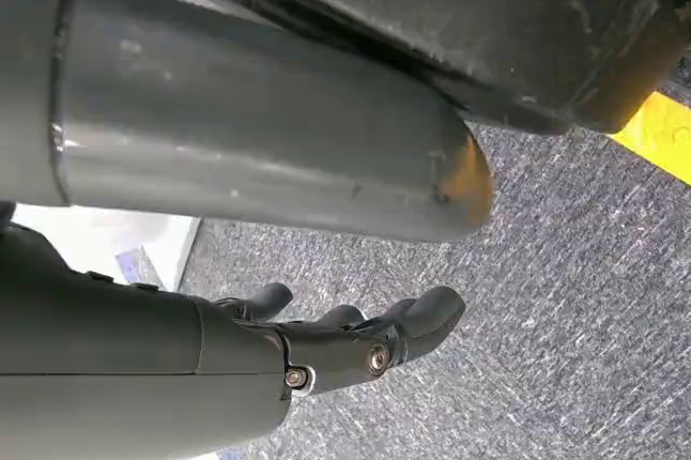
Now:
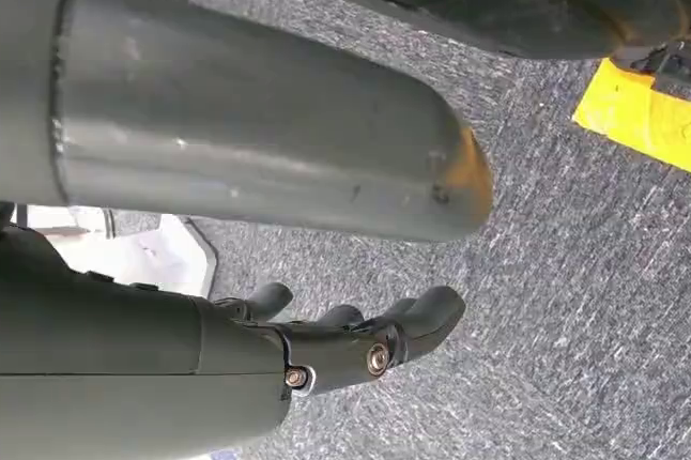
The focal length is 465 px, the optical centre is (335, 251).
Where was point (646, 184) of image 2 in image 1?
[630, 182]
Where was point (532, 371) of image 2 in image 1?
[498, 348]
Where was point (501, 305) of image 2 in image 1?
[477, 282]
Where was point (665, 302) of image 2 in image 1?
[630, 296]
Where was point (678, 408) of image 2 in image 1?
[626, 395]
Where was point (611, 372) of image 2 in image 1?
[570, 357]
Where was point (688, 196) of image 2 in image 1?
[667, 198]
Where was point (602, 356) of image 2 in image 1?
[565, 341]
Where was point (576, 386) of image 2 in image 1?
[536, 366]
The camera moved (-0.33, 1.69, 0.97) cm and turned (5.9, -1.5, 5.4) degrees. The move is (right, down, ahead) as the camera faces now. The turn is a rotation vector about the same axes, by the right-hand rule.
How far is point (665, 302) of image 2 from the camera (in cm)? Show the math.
In image 1: (630, 296)
Lens distortion: small
With the camera's turn undone = (630, 296) rotated by (-5.9, 1.5, -5.4) degrees = (657, 317)
Parallax in y = 317 - 302 = 15 px
Pixels from centre = 317 - 251 = 66 px
Depth = (focal length * move down - pixels from centre * move ahead) / parallax = (465 * 1.69 - 66 * 0.97) / 15 = (785.85 - 64.02) / 15 = 721.83 / 15 = 48.1 cm
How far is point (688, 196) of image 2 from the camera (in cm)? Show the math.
In image 1: (667, 198)
Lens distortion: small
With the camera's turn undone = (667, 198) rotated by (-5.9, 1.5, -5.4) degrees = (678, 214)
Parallax in y = 214 - 196 = 18 px
Pixels from centre = 214 - 251 = -37 px
Depth = (focal length * move down - pixels from centre * move ahead) / parallax = (465 * 1.69 - (-37) * 0.97) / 18 = (785.85 - (-35.89)) / 18 = 821.74 / 18 = 45.7 cm
